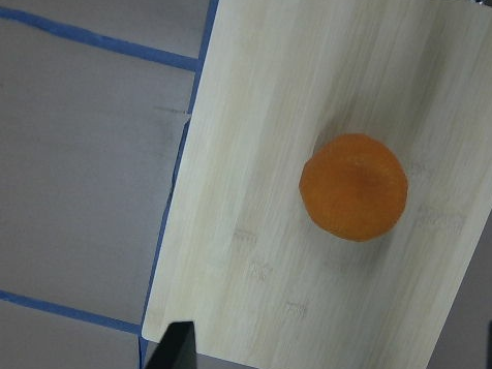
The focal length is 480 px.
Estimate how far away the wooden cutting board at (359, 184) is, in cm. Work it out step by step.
Actual size ~ 23.9 cm
Endpoints: (190, 134), (485, 221)
Size in the image = sqrt((485 - 190)**2 + (221 - 134)**2) = 308 px
Distance from the camera = focal length * actual size / size in the image = 480 * 23.9 / 308 = 37.2 cm
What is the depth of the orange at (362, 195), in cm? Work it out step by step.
Actual size ~ 6.8 cm
Endpoints: (317, 151), (392, 225)
Size in the image = sqrt((392 - 317)**2 + (225 - 151)**2) = 105 px
Distance from the camera = focal length * actual size / size in the image = 480 * 6.8 / 105 = 31.1 cm
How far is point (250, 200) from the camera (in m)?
0.372
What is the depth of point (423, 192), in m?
0.371
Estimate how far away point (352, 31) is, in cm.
34.1
